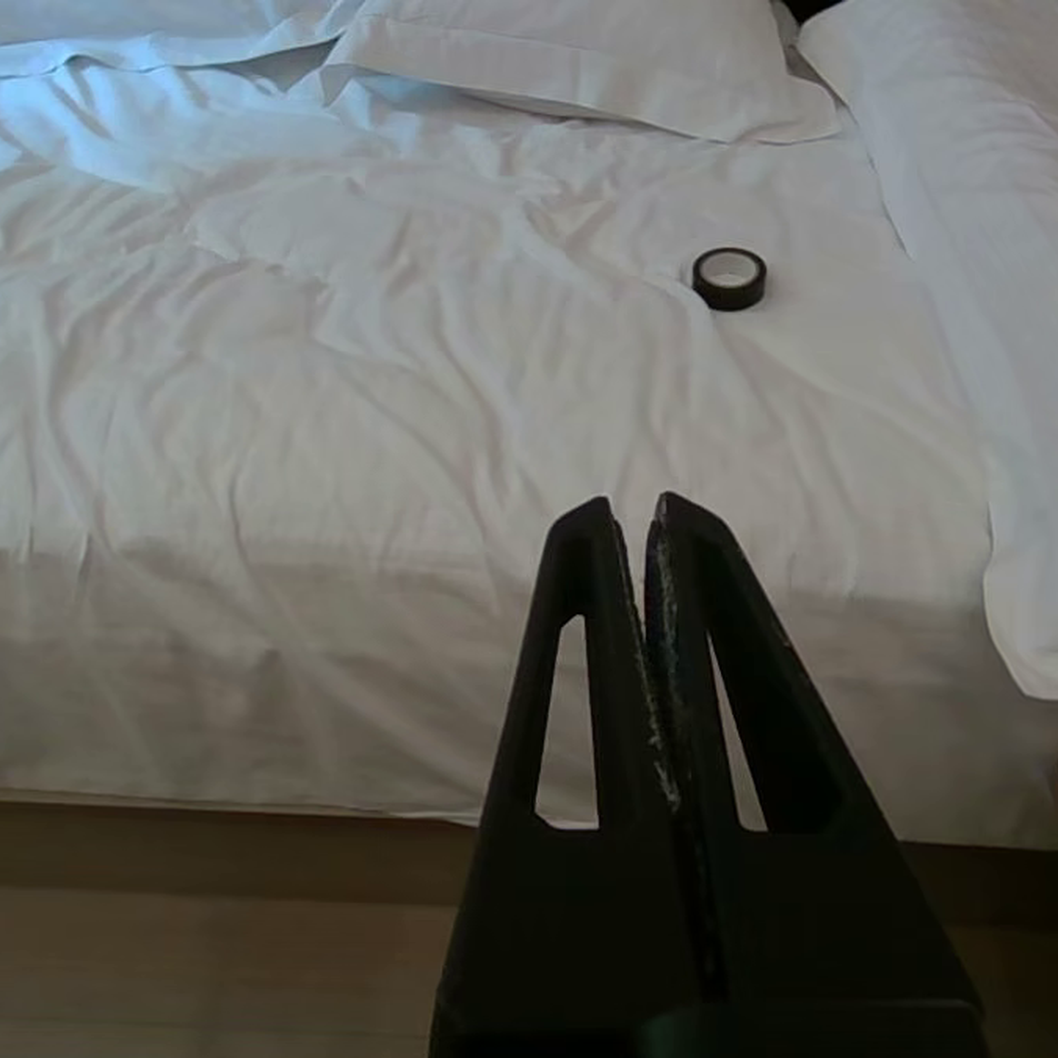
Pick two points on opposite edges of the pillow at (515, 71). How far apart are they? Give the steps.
Actual size ≈ 48.1 cm
Opposite edges: (323, 71), (787, 71)
Size in the image = 787 - 323 = 464 px
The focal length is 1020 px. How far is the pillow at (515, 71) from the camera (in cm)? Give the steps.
Depth = focal length × actual size / size in the image = 1020 × 48.1 / 464 = 105.7 cm
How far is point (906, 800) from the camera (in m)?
0.696
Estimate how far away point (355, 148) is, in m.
0.940
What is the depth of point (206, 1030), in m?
0.952
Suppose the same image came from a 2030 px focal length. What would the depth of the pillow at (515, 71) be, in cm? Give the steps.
Depth = focal length × actual size / size in the image = 2030 × 48.1 / 464 = 210.4 cm
